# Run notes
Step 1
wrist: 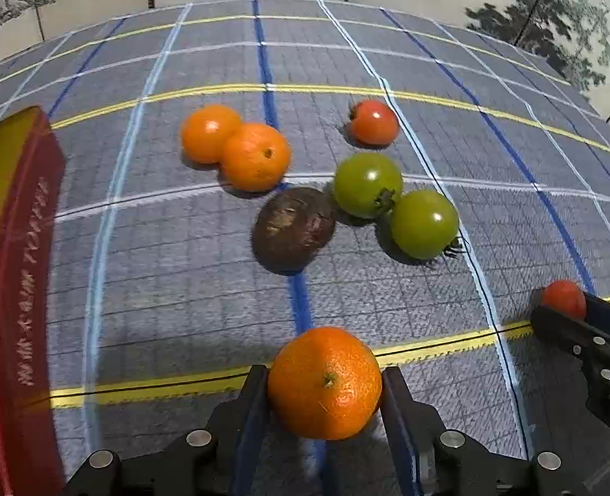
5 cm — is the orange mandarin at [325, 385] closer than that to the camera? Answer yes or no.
No.

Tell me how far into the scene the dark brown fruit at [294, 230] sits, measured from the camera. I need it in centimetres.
14.6

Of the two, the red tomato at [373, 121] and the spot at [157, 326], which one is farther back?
red tomato at [373, 121]

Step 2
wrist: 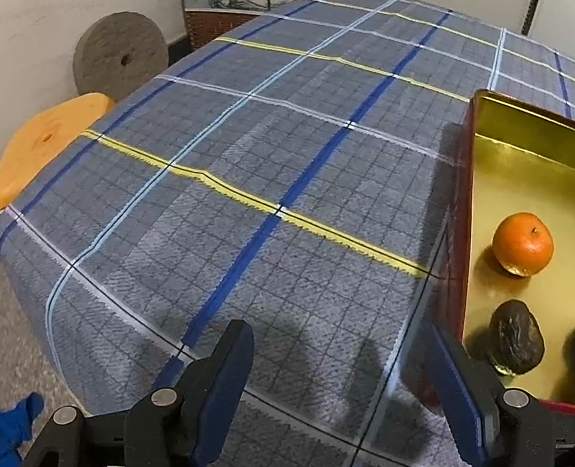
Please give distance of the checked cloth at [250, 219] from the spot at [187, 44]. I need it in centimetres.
174.1

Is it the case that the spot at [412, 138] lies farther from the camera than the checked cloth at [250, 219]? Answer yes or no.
Yes.

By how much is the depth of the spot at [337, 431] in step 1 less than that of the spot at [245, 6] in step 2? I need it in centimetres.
118.7

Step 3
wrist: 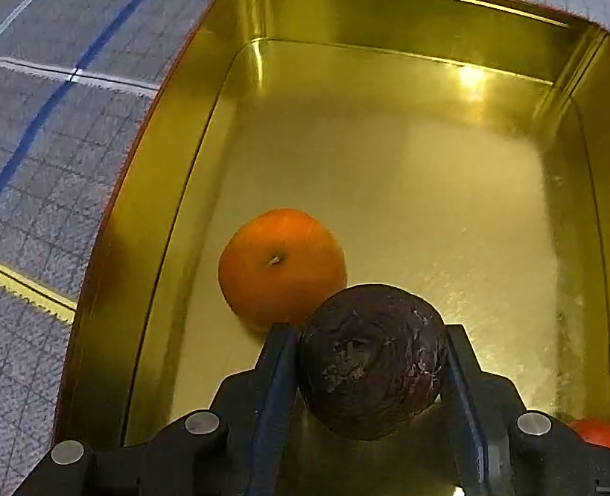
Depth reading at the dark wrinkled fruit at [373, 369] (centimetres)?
10.2

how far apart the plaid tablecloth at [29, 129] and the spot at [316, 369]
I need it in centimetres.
19.4

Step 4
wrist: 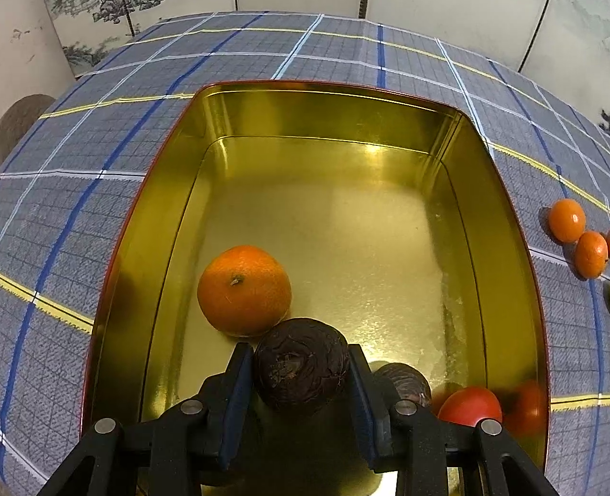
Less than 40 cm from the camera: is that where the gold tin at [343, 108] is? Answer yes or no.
Yes.

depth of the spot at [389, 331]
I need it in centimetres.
13.8

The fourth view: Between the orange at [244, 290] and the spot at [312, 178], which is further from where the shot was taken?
spot at [312, 178]

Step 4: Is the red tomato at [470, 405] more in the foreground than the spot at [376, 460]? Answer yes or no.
No.

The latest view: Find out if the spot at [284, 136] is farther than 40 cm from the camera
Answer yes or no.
No.

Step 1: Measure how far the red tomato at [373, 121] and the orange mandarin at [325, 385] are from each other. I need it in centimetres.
16.9

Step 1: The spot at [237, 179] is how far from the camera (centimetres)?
17.1

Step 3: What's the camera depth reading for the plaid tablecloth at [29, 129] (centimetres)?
20.1

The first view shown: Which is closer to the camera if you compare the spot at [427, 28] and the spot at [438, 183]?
spot at [438, 183]

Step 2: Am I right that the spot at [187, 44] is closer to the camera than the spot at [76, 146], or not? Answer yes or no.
No.

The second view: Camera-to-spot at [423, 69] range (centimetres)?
35.2

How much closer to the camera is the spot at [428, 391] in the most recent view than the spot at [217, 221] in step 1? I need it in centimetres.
6.9

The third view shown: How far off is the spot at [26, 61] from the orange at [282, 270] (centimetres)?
22.0

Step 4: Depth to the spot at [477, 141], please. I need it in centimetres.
14.9

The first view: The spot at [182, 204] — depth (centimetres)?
17.8

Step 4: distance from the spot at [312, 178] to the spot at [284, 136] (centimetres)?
4.3

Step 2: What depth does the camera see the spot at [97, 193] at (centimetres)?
25.7

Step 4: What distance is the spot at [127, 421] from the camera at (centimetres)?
9.6

